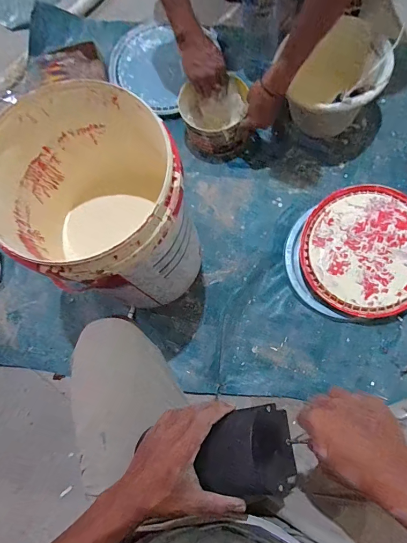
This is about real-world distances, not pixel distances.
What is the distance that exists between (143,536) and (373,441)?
337mm

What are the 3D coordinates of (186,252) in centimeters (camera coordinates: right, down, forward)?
(-2.9, -3.3, 73.6)

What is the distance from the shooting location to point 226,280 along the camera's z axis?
85.1cm

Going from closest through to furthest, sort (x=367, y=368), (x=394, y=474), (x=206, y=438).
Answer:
(x=394, y=474)
(x=206, y=438)
(x=367, y=368)

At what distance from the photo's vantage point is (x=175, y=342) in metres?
0.837

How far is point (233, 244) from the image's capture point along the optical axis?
0.879 meters

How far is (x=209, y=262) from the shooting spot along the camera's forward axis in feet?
2.858

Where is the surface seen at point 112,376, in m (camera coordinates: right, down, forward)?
(-0.154, 0.185, 0.606)

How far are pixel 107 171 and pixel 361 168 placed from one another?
61.1cm

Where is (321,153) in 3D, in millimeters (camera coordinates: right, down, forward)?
(312, -298, 925)

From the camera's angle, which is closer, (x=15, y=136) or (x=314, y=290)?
(x=15, y=136)

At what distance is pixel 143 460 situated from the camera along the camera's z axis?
39.2cm

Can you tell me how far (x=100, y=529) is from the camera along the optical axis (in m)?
0.353

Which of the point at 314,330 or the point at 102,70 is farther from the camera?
the point at 102,70

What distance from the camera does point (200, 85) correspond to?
90.3cm

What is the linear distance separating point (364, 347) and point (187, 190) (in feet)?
1.885

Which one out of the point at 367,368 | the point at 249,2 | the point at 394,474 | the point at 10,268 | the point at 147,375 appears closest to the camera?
the point at 394,474

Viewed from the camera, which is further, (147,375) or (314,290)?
(314,290)

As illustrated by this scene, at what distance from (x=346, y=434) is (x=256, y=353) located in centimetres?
48.5

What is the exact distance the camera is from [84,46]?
102.4cm

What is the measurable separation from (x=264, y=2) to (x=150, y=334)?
0.792 meters

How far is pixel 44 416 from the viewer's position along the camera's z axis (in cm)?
85.3

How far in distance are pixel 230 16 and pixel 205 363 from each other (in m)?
0.966
